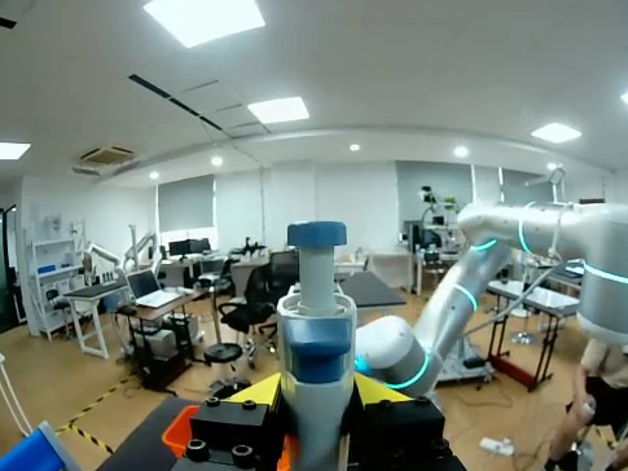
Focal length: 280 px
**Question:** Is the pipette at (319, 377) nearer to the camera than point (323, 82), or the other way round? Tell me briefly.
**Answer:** the pipette at (319, 377)

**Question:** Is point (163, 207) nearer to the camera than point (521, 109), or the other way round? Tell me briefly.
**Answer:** point (521, 109)

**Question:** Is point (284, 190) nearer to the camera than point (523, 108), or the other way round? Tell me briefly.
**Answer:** point (523, 108)

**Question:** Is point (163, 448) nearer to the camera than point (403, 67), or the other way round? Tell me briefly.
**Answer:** point (163, 448)

